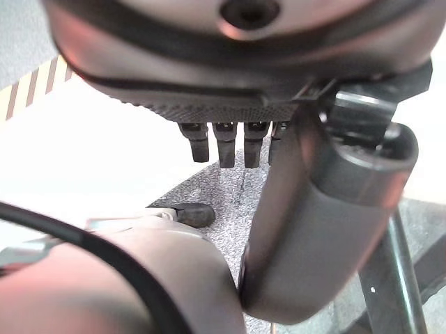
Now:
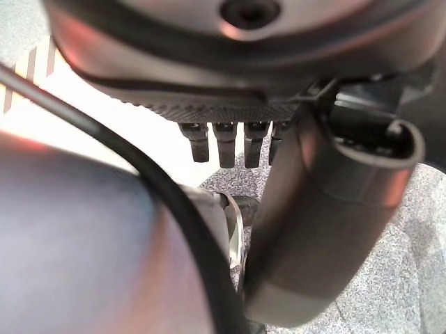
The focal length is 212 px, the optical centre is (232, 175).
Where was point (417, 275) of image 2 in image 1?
hidden
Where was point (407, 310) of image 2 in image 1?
hidden
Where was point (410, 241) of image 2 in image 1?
hidden
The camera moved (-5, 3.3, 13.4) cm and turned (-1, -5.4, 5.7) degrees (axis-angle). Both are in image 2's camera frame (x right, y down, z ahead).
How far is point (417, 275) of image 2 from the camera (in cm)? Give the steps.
Match in image 1: hidden, so can't triangulate
Depth ≈ 50.7 cm
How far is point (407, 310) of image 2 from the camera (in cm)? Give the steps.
Match in image 1: hidden, so can't triangulate
Depth ≈ 49.4 cm
